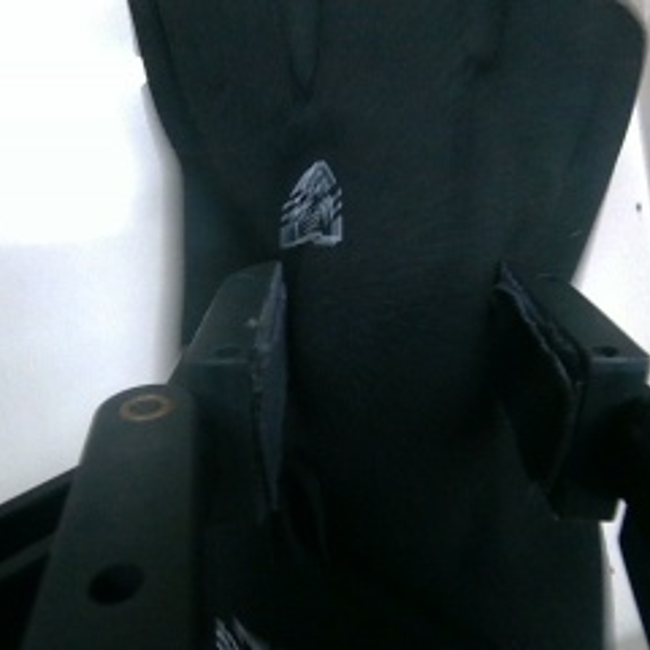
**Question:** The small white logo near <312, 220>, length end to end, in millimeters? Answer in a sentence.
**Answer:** From one end to the other, the small white logo near <312, 220> is roughly 16 mm.

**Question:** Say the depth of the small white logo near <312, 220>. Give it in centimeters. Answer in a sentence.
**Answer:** The range from the camera to the small white logo near <312, 220> is 11.2 cm.

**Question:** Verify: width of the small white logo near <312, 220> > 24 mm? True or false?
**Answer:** False.

